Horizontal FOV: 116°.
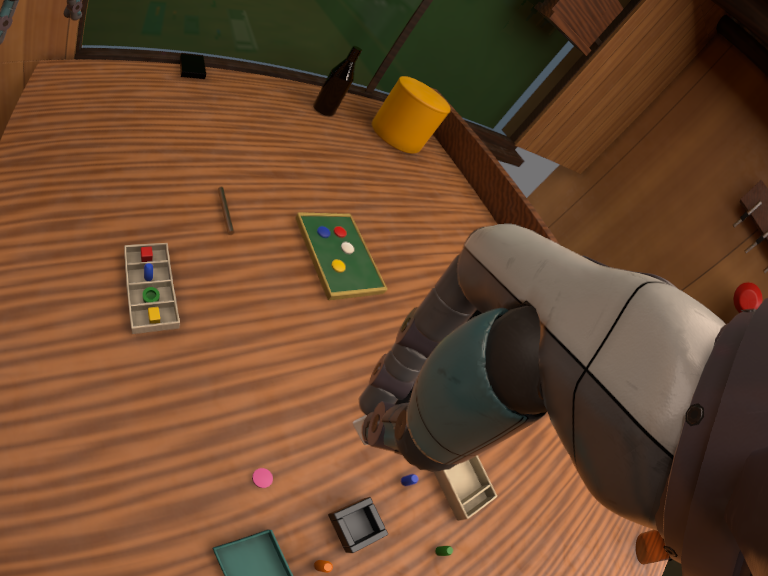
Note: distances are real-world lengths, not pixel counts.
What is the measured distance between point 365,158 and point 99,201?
66.8cm

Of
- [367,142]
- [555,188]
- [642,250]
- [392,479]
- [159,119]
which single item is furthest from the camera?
[555,188]

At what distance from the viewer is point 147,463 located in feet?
1.168

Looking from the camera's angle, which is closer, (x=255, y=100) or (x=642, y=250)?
(x=255, y=100)

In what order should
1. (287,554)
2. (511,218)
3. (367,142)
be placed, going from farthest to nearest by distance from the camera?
(511,218) > (367,142) > (287,554)

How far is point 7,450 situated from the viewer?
0.256 meters

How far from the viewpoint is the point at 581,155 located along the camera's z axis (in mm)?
2285

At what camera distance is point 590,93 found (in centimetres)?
170.1

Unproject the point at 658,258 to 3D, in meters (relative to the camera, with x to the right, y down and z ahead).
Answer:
(1.886, -0.203, 2.138)

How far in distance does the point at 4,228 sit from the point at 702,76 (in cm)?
330.6

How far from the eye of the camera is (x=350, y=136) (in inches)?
39.63

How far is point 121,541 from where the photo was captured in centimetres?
28.5

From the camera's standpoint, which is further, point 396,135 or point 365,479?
point 396,135

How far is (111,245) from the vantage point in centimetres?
47.8

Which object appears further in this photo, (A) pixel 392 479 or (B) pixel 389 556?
(A) pixel 392 479

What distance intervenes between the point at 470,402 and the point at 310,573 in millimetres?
440

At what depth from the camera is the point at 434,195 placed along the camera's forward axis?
104.5cm

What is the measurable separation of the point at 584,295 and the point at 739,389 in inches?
1.77

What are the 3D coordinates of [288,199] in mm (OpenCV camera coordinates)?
(-192, -178, 734)

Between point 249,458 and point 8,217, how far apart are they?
1.769 feet

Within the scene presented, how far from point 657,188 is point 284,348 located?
2657 millimetres

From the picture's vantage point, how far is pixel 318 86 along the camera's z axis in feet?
3.637

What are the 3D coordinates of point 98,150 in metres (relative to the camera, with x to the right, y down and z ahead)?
(-0.542, -0.261, 0.547)
